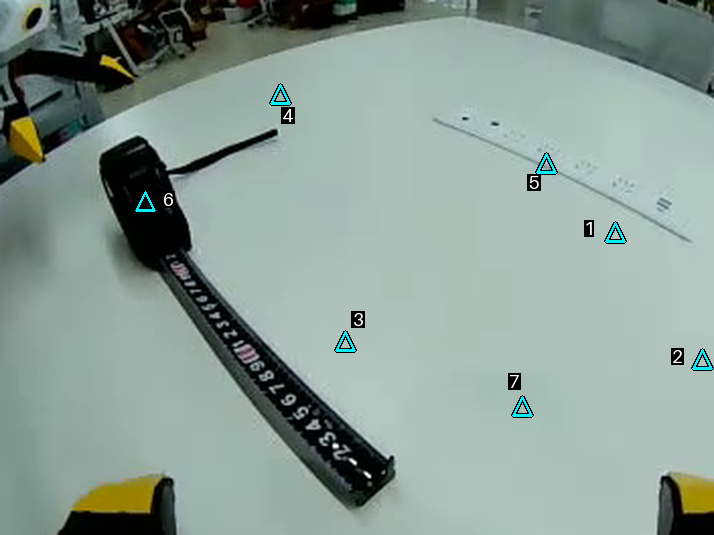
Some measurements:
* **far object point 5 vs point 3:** point 5
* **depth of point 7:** 19.2 cm
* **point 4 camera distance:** 54.2 cm
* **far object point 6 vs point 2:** point 6
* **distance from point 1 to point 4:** 45.0 cm
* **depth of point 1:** 28.6 cm
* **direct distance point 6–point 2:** 38.9 cm
